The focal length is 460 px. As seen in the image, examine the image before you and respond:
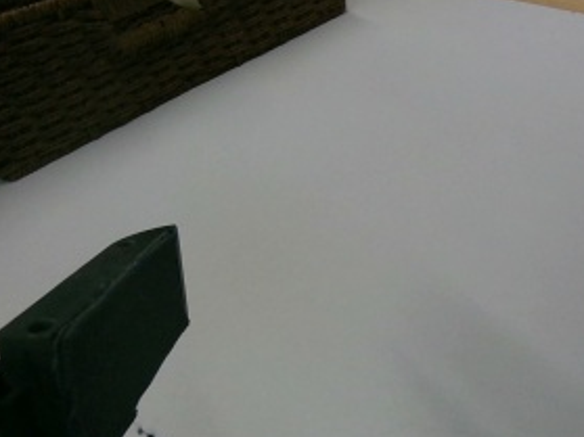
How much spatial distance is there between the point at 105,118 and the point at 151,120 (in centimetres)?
3.7

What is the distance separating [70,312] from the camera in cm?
6.7

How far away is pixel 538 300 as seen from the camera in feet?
0.622

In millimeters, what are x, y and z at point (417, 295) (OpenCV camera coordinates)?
(60, 37, 212)

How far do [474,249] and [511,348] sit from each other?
0.055 m

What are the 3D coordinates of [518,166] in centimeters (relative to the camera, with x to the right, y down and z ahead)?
(13.2, -3.1, 25.0)

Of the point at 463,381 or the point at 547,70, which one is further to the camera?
the point at 547,70

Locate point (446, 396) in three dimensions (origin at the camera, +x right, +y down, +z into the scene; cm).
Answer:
(6.2, 7.1, 17.5)

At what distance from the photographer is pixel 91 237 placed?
0.326 metres

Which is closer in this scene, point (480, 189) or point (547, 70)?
point (480, 189)

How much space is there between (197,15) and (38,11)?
12.0cm

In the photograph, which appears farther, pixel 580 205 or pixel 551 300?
pixel 580 205

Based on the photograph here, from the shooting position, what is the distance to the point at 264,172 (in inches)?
12.57

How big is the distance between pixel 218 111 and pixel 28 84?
0.145 meters

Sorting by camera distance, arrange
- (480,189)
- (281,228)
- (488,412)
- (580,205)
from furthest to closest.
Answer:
(281,228)
(480,189)
(580,205)
(488,412)

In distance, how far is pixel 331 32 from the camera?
462 millimetres

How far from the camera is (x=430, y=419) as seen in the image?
172 millimetres

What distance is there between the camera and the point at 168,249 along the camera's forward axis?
0.088m

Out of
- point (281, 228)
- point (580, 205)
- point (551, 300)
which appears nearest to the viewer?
point (551, 300)

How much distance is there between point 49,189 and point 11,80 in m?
0.087

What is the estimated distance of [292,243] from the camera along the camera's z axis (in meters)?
0.263

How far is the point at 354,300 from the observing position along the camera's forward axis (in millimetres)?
222

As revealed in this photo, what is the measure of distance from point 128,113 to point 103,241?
15.6 cm
